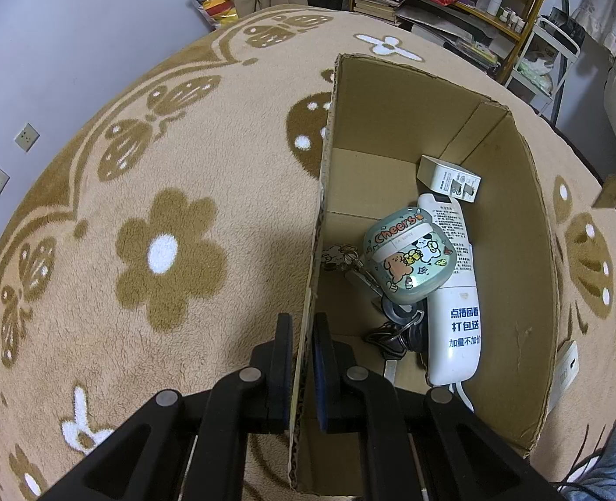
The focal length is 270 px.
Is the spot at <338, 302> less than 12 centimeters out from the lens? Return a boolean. false
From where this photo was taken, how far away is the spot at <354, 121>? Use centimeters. about 20.4 centimeters
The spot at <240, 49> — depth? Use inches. about 12.7 inches
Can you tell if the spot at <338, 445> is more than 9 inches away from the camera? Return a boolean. false
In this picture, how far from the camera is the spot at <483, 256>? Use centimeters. about 18.6 centimeters
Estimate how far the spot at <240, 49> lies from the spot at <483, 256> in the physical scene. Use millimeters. about 419 millimeters
